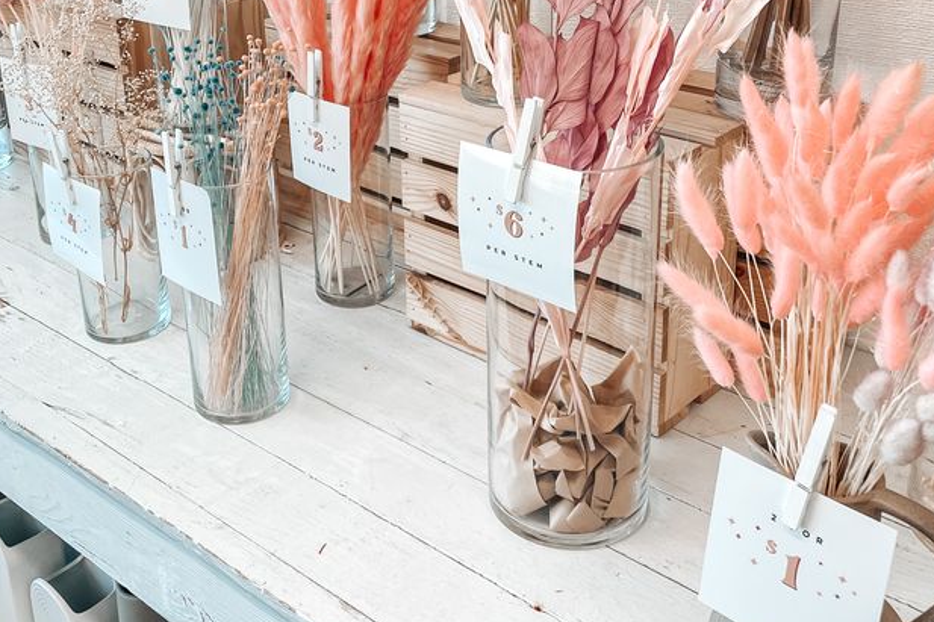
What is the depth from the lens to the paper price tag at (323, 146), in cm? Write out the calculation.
Edges: (320, 98), (323, 194)
Real size across the line of sight ≈ 9.6 cm
Size in the image = √((323 - 320)² + (194 - 98)²) = 96 px
Focal length ≈ 1200 px
Depth = focal length × real size / size in the image = 1200 × 9.6 / 96 = 120.0 cm
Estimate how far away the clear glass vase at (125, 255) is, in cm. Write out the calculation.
Edges: (107, 174), (131, 343)
Real size across the line of sight ≈ 18.3 cm
Size in the image = √((131 - 107)² + (343 - 174)²) = 171 px
Depth = focal length × real size / size in the image = 1200 × 18.3 / 171 = 128.4 cm
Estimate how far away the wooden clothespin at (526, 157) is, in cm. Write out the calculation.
Edges: (537, 97), (511, 203)
Real size across the line of sight ≈ 7.7 cm
Size in the image = √((537 - 511)² + (203 - 97)²) = 109 px
Depth = focal length × real size / size in the image = 1200 × 7.7 / 109 = 84.8 cm
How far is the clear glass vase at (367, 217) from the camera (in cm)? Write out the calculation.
Edges: (383, 109), (392, 294)
Real size across the line of sight ≈ 20.5 cm
Size in the image = √((392 - 383)² + (294 - 109)²) = 185 px
Depth = focal length × real size / size in the image = 1200 × 20.5 / 185 = 133.0 cm
